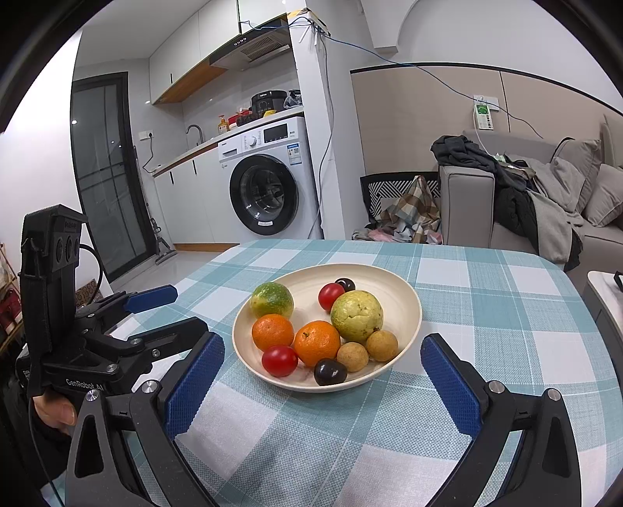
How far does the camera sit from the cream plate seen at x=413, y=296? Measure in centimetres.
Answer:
23.7 cm
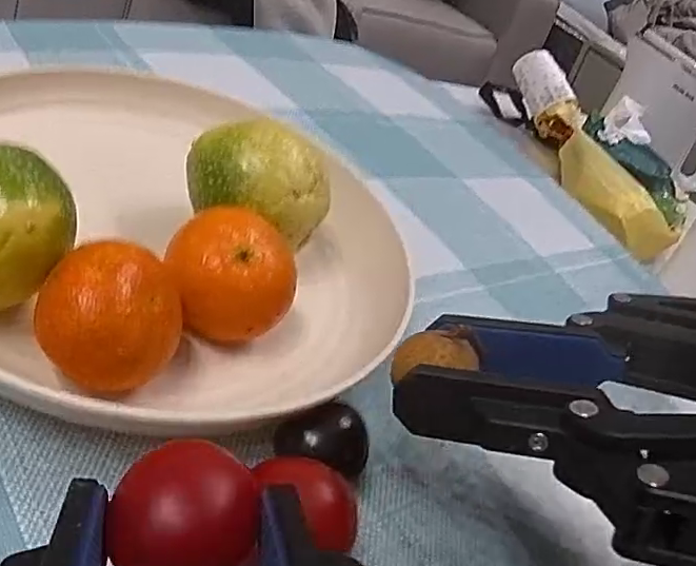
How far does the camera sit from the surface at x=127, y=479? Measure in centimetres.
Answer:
11.2 cm
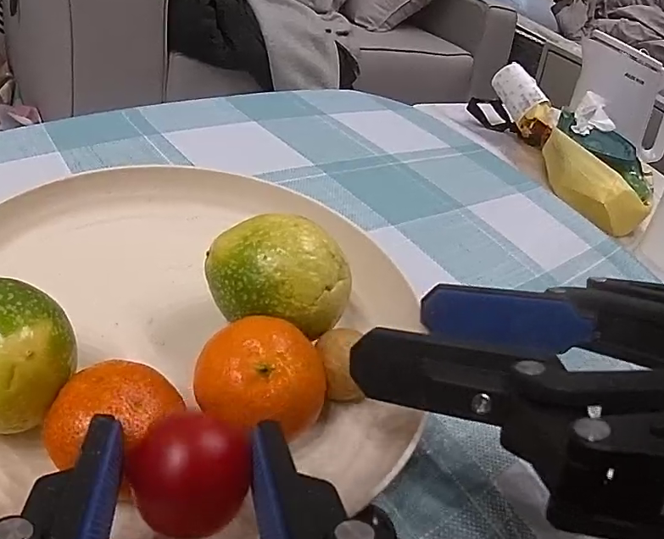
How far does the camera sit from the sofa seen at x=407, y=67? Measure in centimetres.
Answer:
124.3 cm
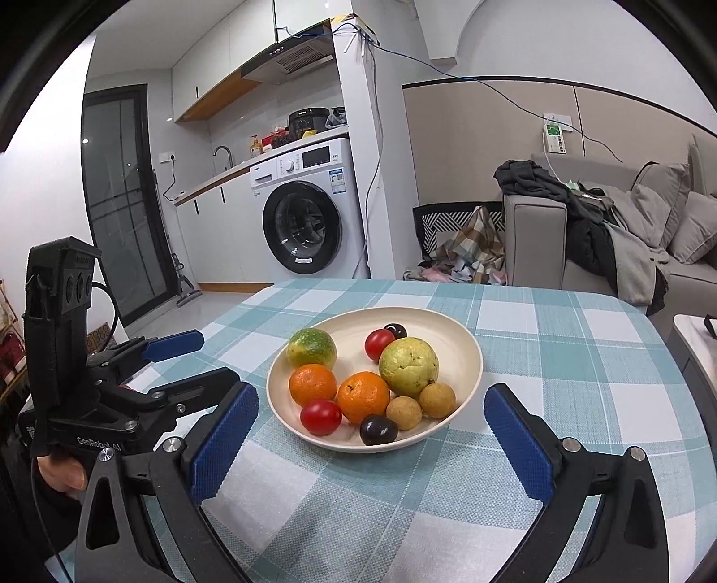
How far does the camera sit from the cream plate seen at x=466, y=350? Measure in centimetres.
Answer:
24.6 cm
